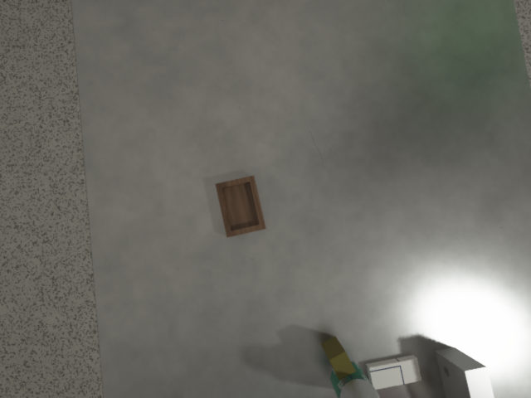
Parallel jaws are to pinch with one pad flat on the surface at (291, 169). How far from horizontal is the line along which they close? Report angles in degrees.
90

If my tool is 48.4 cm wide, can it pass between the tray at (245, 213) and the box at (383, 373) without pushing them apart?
Nope

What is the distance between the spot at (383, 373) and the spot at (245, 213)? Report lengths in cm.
31.4

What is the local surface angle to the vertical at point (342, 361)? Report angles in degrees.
90

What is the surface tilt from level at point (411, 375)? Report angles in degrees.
0

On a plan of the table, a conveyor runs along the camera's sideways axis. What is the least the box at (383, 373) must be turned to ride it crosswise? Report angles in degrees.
79

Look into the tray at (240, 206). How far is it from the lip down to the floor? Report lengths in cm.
1.2

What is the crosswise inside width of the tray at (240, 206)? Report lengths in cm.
4.4

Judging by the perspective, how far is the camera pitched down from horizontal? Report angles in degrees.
85

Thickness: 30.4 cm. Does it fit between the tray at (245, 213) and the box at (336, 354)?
Nope

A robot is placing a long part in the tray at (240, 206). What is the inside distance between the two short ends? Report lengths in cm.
6.7

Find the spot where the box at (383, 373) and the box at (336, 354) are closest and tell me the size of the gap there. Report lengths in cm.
3.5

